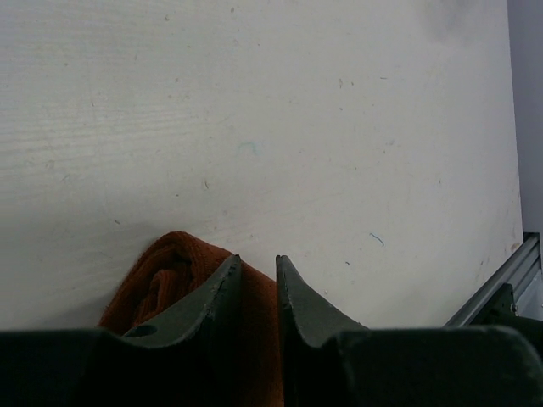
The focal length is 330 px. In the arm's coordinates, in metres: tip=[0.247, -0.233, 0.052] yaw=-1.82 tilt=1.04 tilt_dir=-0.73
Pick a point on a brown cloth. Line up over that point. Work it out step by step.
Brown cloth: pixel (178, 262)
Going straight down, the gripper lands at: (210, 251)
Offset right in the picture ≈ -0.024 m
Offset up in the picture ≈ -0.002 m
Picture right, in the arm's axes = (cos(yaw), sin(yaw)) = (cos(-1.82), sin(-1.82)) = (-0.247, -0.969)
Picture up, in the arm's axes = (-sin(yaw), cos(yaw)) = (0.969, -0.247)
Move = offset right · picture right + offset up · picture up = -0.024 · (-0.247, -0.969) + (-0.002) · (0.969, -0.247) = (0.004, 0.024) m
New position = tip + move = (0.247, -0.233) + (0.004, 0.024) = (0.251, -0.209) m
Length of the move = √(0.004² + 0.024²) = 0.024 m
Lined up before the move (within 0.02 m)? 0.024 ≥ 0.02, so no
